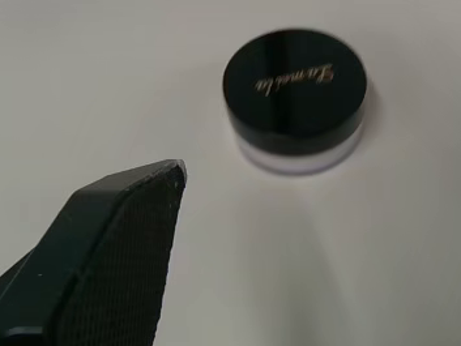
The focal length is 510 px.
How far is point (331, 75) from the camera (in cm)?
18.8
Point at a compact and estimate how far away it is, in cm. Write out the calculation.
Pixel: (295, 82)
Edge pixels: (281, 30), (316, 172)
Size in the image = sqrt((316 - 281)^2 + (172 - 30)^2) = 146 px
Real size ≈ 5.7 cm
Depth = focal length * real size / size in the image = 510 * 5.7 / 146 = 19.9 cm
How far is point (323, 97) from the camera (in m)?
0.183
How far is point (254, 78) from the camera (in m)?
0.188
